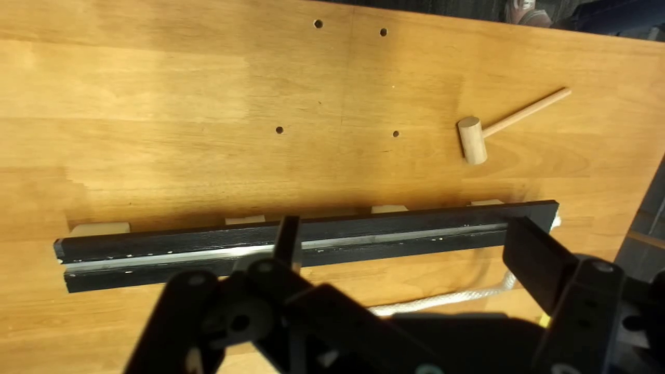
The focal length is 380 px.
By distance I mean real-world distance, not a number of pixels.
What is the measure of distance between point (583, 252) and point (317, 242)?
555 mm

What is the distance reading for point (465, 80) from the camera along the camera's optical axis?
0.516m

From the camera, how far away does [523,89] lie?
21.49 inches

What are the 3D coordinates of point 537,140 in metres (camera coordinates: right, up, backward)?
(0.315, 0.075, -0.591)

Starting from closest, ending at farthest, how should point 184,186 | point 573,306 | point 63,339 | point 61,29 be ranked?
point 573,306 → point 61,29 → point 184,186 → point 63,339

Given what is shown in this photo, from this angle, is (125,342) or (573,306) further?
(125,342)

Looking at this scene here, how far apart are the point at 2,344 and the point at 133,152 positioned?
32.6 cm

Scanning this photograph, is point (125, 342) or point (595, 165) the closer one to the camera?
point (125, 342)

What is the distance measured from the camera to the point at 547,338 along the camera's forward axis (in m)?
0.077

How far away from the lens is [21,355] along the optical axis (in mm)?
518

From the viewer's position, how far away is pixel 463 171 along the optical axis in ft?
1.902

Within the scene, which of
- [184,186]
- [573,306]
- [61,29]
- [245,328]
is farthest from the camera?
[184,186]

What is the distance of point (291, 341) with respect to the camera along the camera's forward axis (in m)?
0.097

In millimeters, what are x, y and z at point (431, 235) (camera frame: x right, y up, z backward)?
(139, -66, -548)

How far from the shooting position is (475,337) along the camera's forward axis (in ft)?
0.291

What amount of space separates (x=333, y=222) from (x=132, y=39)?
1.003ft

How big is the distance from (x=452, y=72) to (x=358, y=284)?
1.155 feet

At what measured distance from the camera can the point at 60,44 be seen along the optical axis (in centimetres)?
38.7

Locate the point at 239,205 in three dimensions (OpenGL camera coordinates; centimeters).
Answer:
(-12.7, -2.3, -51.0)

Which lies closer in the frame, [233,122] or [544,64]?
[233,122]

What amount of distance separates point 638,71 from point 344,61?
468 mm

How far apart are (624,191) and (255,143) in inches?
26.03

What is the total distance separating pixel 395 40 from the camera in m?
0.471
